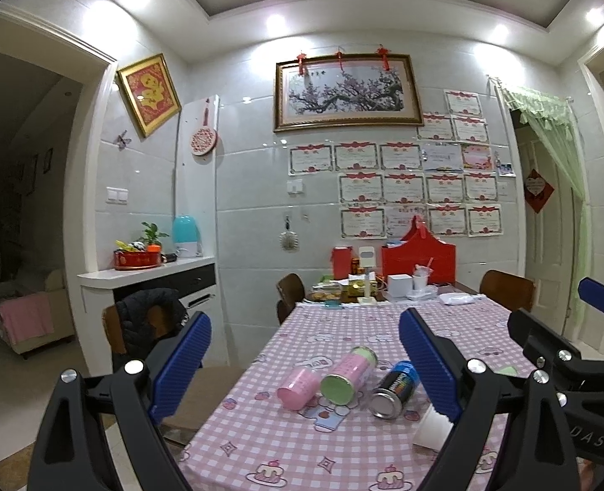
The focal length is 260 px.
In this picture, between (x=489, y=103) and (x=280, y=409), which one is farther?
(x=489, y=103)

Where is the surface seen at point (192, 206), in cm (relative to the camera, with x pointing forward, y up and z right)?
(169.0, 27.5, -76.9)

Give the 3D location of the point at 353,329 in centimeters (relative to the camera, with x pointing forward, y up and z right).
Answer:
(76.8, -26.0, 16.1)

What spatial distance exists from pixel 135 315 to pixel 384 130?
1629 mm

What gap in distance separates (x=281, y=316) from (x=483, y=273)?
129.0cm

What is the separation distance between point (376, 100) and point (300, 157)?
625mm

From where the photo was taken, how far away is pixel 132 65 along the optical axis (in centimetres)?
107.3

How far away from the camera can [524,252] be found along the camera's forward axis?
4.210ft

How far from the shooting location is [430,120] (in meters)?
1.368

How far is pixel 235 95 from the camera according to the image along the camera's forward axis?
1.607m

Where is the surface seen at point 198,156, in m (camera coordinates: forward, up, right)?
(1.649, 0.628, -0.730)

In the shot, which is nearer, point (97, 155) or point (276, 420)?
point (276, 420)

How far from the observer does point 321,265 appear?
1.570 metres

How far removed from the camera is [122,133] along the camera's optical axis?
1.149 meters

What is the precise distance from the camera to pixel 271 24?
1.355m

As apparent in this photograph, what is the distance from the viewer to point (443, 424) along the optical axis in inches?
9.57

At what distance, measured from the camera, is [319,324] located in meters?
0.819

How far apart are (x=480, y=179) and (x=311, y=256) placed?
3.970 ft

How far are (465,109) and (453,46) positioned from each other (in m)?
0.595

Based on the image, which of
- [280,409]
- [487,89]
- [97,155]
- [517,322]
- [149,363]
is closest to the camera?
[149,363]

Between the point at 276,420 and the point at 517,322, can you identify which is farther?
the point at 276,420

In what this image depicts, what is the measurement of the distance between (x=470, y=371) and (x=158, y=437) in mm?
96

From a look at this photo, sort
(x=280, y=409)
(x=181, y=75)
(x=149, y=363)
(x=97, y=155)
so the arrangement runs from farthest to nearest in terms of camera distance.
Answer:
(x=181, y=75)
(x=97, y=155)
(x=280, y=409)
(x=149, y=363)
